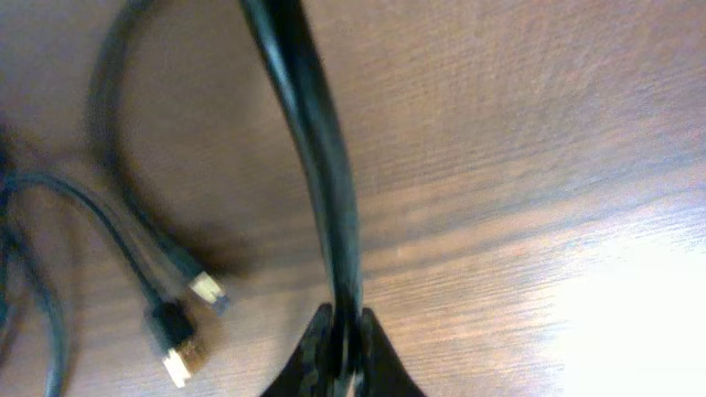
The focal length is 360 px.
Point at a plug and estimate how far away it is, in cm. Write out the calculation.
Location: (172, 326)
Edges: (162, 303), (192, 375)
Apparent size = sqrt((192 - 162)^2 + (375 - 303)^2) = 78 px
True size: about 3.2 cm
Distance = focal length * true size / apparent size = 360 * 3.2 / 78 = 14.8 cm
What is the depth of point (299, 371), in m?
0.06
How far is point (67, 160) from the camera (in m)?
0.17
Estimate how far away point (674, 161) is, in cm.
11.0
